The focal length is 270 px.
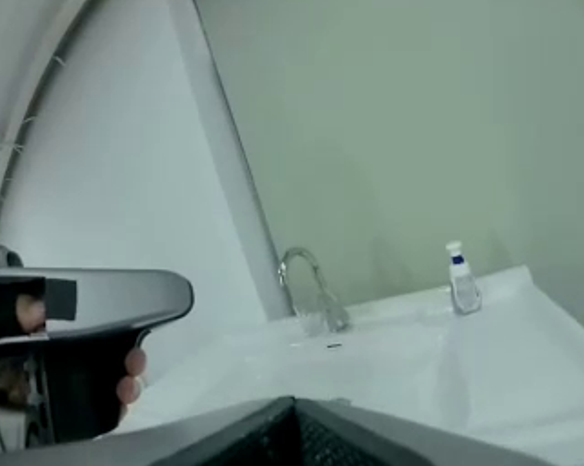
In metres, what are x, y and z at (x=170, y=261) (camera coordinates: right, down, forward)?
(-0.480, 0.103, 1.033)

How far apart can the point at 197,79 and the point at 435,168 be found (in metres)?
0.864

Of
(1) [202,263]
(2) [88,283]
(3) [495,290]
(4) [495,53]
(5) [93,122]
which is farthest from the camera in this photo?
(5) [93,122]

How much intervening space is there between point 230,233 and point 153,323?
77.7 cm

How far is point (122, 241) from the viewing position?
3.837 feet

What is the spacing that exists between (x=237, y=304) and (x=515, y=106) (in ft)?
3.458

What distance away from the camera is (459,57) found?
0.659m

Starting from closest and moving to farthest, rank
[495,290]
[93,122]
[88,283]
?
[88,283], [495,290], [93,122]

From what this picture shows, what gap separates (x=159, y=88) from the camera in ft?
3.153

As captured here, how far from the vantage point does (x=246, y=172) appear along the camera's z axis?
99.7 cm

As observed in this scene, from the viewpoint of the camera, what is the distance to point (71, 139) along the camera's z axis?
1316mm

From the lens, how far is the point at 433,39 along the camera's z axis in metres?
0.683

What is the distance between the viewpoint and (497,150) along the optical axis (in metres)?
0.645

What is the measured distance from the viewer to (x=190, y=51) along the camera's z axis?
942 mm

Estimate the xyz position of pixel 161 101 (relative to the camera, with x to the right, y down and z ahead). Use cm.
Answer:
(-49.4, -50.6, 96.2)

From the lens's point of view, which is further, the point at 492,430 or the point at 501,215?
the point at 501,215

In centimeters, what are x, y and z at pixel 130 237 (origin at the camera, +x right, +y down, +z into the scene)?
(-72.1, 0.7, 114.0)

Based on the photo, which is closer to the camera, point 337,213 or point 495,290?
point 495,290

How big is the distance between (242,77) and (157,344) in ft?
3.953

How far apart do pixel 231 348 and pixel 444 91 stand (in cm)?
100.5

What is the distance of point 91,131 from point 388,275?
1507 millimetres

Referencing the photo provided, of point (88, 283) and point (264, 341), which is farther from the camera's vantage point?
point (264, 341)

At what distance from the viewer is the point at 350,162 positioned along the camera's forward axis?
836 mm
